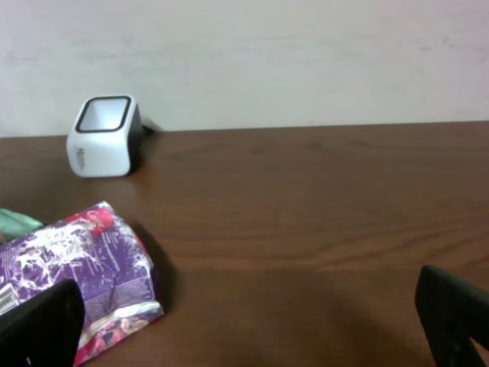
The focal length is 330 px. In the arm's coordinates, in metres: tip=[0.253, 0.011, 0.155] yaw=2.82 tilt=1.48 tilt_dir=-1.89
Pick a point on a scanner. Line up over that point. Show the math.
Scanner: pixel (104, 135)
Spot straight below the gripper: below the image
Gap right in the image ≈ -0.192 m
Gap up in the image ≈ 0.354 m
Image right, in the arm's axes = (cos(yaw), sin(yaw)) = (cos(2.82), sin(2.82)) = (-0.949, 0.316)
Image up, in the arm's axes = (-sin(yaw), cos(yaw)) = (-0.316, -0.949)
Move = gap right · image right + gap up · image up = -0.192 · (-0.949, 0.316) + 0.354 · (-0.316, -0.949) = (0.070, -0.397) m
Goal = tip + move = (0.253, 0.011) + (0.070, -0.397) = (0.323, -0.386) m
Length of the move = √(0.070² + (-0.397)²) = 0.403 m
Lined up before the move (within 0.02 m)? 0.403 ≥ 0.02, so no
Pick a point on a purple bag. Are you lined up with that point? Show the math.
Purple bag: pixel (66, 270)
Spot straight below the gripper: below the image
Gap right in the image ≈ -0.132 m
Gap up in the image ≈ 0.110 m
Image right, in the arm's axes = (cos(yaw), sin(yaw)) = (cos(2.82), sin(2.82)) = (-0.949, 0.316)
Image up, in the arm's axes = (-sin(yaw), cos(yaw)) = (-0.316, -0.949)
Move = gap right · image right + gap up · image up = -0.132 · (-0.949, 0.316) + 0.110 · (-0.316, -0.949) = (0.091, -0.146) m
Goal = tip + move = (0.253, 0.011) + (0.091, -0.146) = (0.344, -0.135) m
Length of the move = √(0.091² + (-0.146)²) = 0.172 m
Lined up (within 0.02 m)? 0.172 ≥ 0.02, so no
